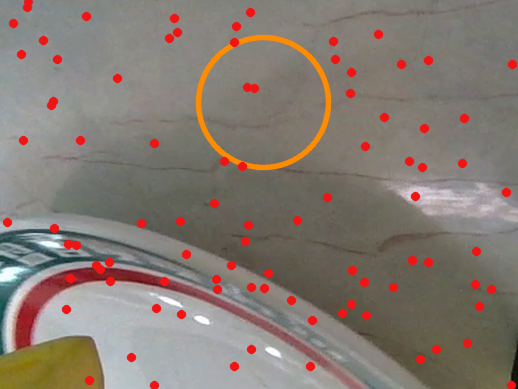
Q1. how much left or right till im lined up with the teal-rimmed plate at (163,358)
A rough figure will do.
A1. 37 mm to the left.

